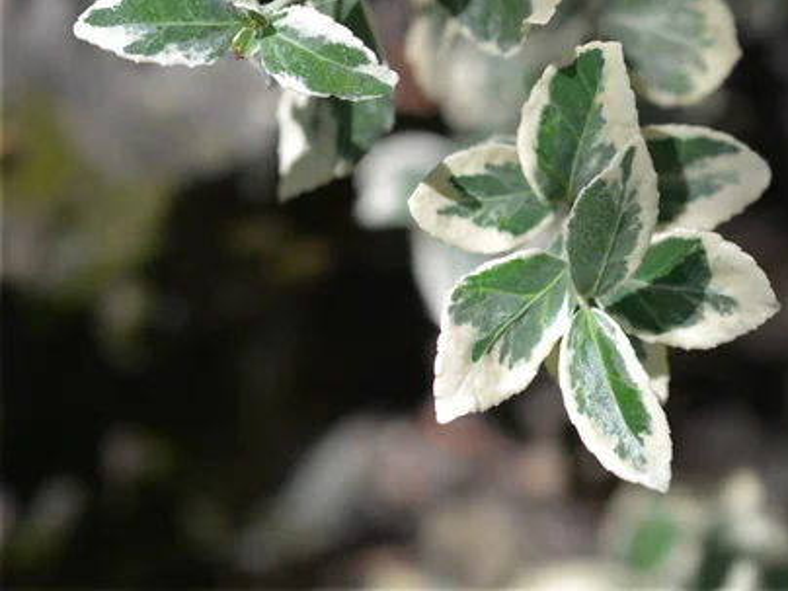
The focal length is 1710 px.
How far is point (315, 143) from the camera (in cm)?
25.8
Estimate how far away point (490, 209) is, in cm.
25.5
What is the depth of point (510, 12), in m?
0.26
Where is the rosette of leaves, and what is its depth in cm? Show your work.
Position in the image: (593, 258)
Opposite edges: (586, 445), (609, 43)
Size in pixels = sqrt((609 - 586)^2 + (445 - 43)^2) = 403 px
True size ≈ 5.7 cm
Distance = focal length * true size / size in pixels = 1710 * 5.7 / 403 = 24.2 cm
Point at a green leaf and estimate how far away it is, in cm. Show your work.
Position in the image: (613, 402)
Opposite edges: (576, 316), (656, 490)
Size in pixels = sqrt((656 - 576)^2 + (490 - 316)^2) = 192 px
True size ≈ 2.6 cm
Distance = focal length * true size / size in pixels = 1710 * 2.6 / 192 = 23.2 cm
